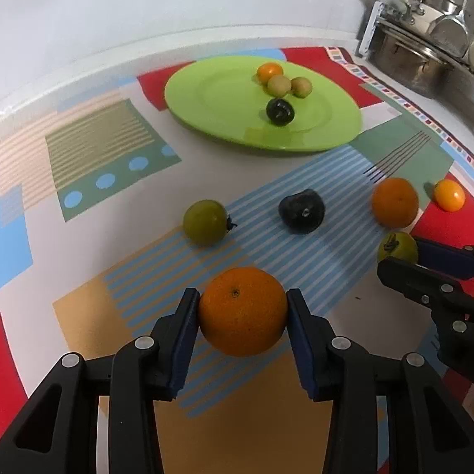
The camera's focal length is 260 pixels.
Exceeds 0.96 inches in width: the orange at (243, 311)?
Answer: Yes
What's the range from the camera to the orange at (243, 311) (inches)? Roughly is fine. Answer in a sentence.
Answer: Measured from the camera, the orange at (243, 311) is 4 inches away.
